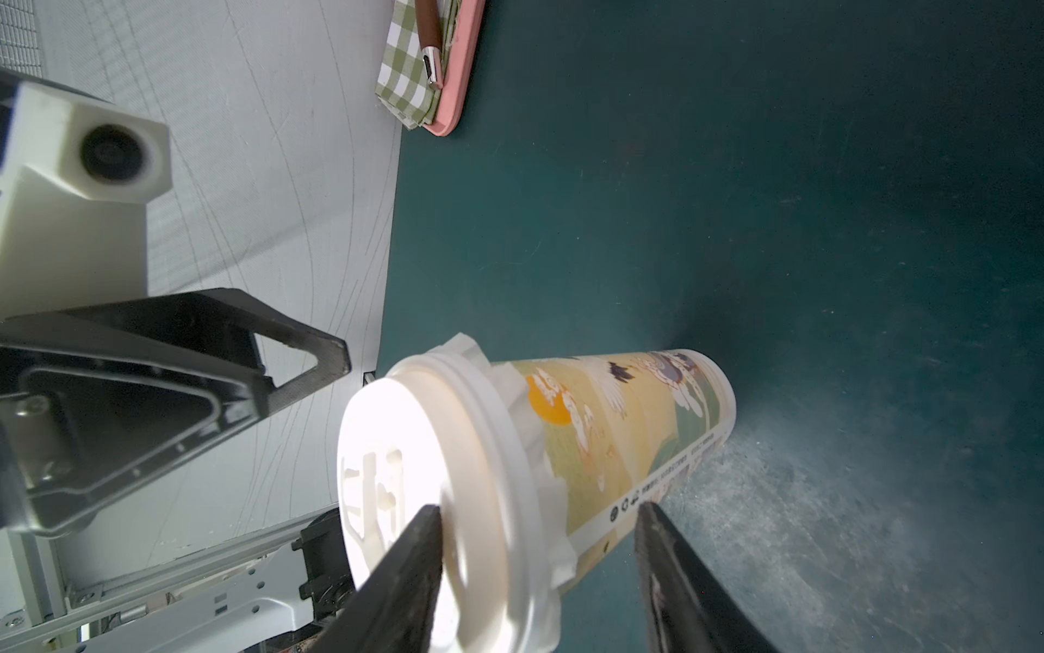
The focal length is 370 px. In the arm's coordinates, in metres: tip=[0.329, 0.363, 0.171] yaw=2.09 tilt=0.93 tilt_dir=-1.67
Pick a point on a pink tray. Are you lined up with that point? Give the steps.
Pink tray: at (440, 123)
Where the gripper would land if lowered straight down: (529, 530)
Offset right in the picture ≈ -0.305 m
Offset up in the picture ≈ 0.266 m
Picture right, in the arm's axes = (cos(yaw), sin(yaw)) = (cos(2.09), sin(2.09)) = (-0.496, 0.868)
Picture up, in the arm's axes = (-sin(yaw), cos(yaw)) = (-0.868, -0.496)
Move = offset right × picture right + offset up × picture up = -0.305 × (-0.496, 0.868) + 0.266 × (-0.868, -0.496) = (-0.080, -0.397) m
Goal = tip + move = (0.329, 0.363) + (-0.080, -0.397) = (0.249, -0.034) m
Distance to move = √((-0.080)² + (-0.397)²) = 0.405 m
Lined up (within 0.02 m)? 0.405 ≥ 0.02, so no
